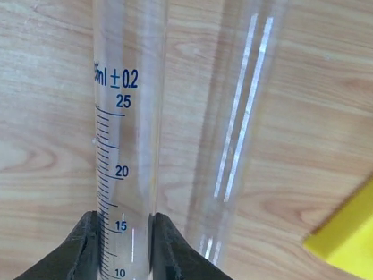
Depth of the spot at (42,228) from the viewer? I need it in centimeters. 18.3 cm
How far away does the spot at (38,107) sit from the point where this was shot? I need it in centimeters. 15.5 cm
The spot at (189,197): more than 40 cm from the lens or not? No
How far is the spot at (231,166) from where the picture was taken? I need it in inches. 7.3 in
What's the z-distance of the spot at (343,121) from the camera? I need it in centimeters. 18.4 cm
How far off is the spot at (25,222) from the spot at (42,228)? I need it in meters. 0.009 m
